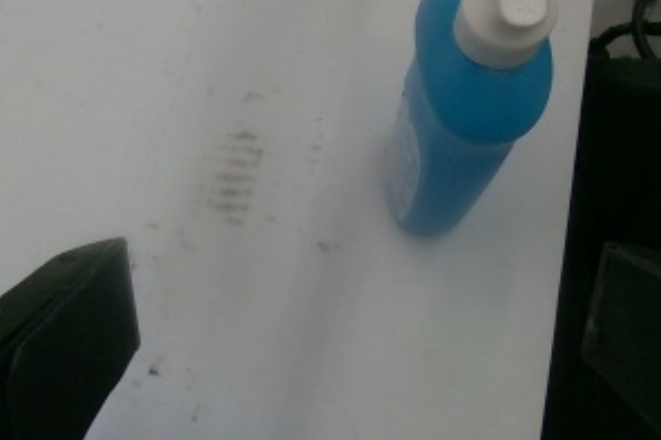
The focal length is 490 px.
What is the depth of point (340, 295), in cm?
33.1
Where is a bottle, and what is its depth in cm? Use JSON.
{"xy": [476, 90], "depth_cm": 18.6}
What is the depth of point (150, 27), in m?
0.389
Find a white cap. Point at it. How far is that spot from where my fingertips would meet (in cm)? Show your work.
Where the fingertips would meet: pixel (354, 269), depth ~ 11.2 cm
White cap: pixel (505, 18), depth ~ 15.7 cm
Ahead = object depth - fingertip depth = 15.7 - 11.2 = 4.5 cm
Right of the fingertips ~ 5.4 cm
Down from the fingertips ~ -7.9 cm
Distance = sqrt(ahead**2 + right**2 + down**2) = sqrt(4.5**2 + 5.4**2 + (-7.9)**2) = 10.6 cm
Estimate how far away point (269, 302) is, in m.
0.333
